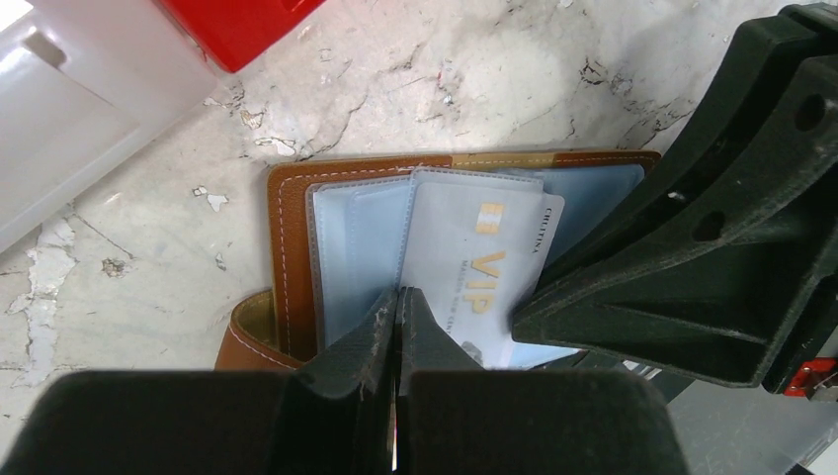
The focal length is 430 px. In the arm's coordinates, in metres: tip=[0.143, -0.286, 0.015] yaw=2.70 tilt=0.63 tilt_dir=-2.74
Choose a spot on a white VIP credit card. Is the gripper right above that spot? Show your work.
White VIP credit card: at (481, 232)
Spot straight below the gripper: (394, 288)
Offset right in the image ~ 0.027 m
Offset up in the image ~ 0.022 m
Image right, in the arm's axes = (cos(yaw), sin(yaw)) = (cos(2.70), sin(2.70)) = (-0.904, 0.427)
Image up, in the arm's axes = (-sin(yaw), cos(yaw)) = (-0.427, -0.904)
Move = offset right * image right + offset up * image up = 0.027 * (-0.904, 0.427) + 0.022 * (-0.427, -0.904) = (-0.034, -0.008) m
New position = tip + move = (0.143, -0.286) + (-0.034, -0.008) = (0.109, -0.294) m
Length of the move = sqrt((-0.034)**2 + (-0.008)**2) = 0.035 m
Lined up (within 0.02 m)? 0.035 >= 0.02, so no
